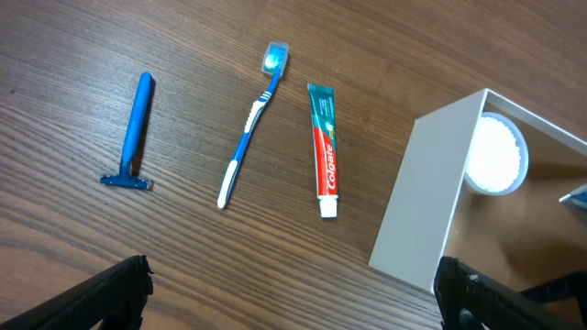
Operator: How should the TCP move vertically in its camera image, up or down, to point straight at the blue-and-white toothbrush at (276,53)?
A. down
B. up
Robot: B. up
Operator: distance gripper fingertips→the box at (512,234)?
A. 0.39 meters
B. 0.26 meters
Robot: A. 0.39 meters
Operator: Along the direction of approach, how far does the teal-and-red toothpaste tube at (321,93) lie ahead of the tips?
A. 0.04 meters
B. 0.07 meters
C. 0.13 meters
D. 0.26 meters
Robot: D. 0.26 meters
Operator: How far is the blue-and-white toothbrush at (276,53) beyond where the jaws currently end, along the gripper axis?
A. 0.16 meters
B. 0.27 meters
C. 0.10 meters
D. 0.06 meters
Robot: B. 0.27 meters
Operator: Give the two-axis move, ignoring depth, that centers the gripper on the teal-and-red toothpaste tube at (321,93).
A. 0.03 meters to the left and 0.00 meters up
B. 0.03 meters to the right and 0.00 meters up
Robot: B. 0.03 meters to the right and 0.00 meters up
